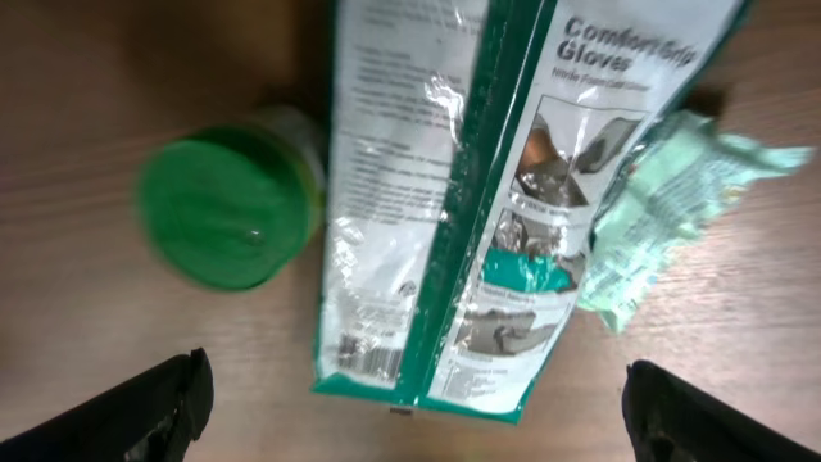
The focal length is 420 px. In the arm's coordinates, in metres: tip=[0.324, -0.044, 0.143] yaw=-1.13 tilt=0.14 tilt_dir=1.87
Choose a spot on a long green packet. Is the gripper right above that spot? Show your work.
Long green packet: at (468, 185)
Going straight down, the gripper lands at: (439, 218)
Offset right in the picture ≈ 0.013 m
Offset up in the picture ≈ 0.017 m
Picture right, in the arm's axes = (cos(yaw), sin(yaw)) = (cos(-1.13), sin(-1.13)) = (0.427, -0.904)
Picture up, in the arm's axes = (-sin(yaw), cos(yaw)) = (0.904, 0.427)
Move = offset right × picture right + offset up × picture up = 0.013 × (0.427, -0.904) + 0.017 × (0.904, 0.427) = (0.021, -0.004) m
New position = tip + move = (0.324, -0.044) + (0.021, -0.004) = (0.345, -0.048) m
Length of the move = √(0.021² + (-0.004)²) = 0.021 m
Lined up (within 0.02 m)? 0.021 ≥ 0.02, so no
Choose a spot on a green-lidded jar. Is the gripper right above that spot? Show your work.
Green-lidded jar: at (232, 184)
Going straight down, the gripper lands at: (439, 218)
Offset right in the picture ≈ -0.077 m
Offset up in the picture ≈ 0.022 m
Picture right, in the arm's axes = (cos(yaw), sin(yaw)) = (cos(-1.13), sin(-1.13)) = (0.427, -0.904)
Picture up, in the arm's axes = (-sin(yaw), cos(yaw)) = (0.904, 0.427)
Move = offset right × picture right + offset up × picture up = -0.077 × (0.427, -0.904) + 0.022 × (0.904, 0.427) = (-0.013, 0.079) m
New position = tip + move = (0.324, -0.044) + (-0.013, 0.079) = (0.311, 0.035) m
Length of the move = √((-0.013)² + 0.079²) = 0.080 m
Lined up (within 0.02 m)? 0.080 ≥ 0.02, so no
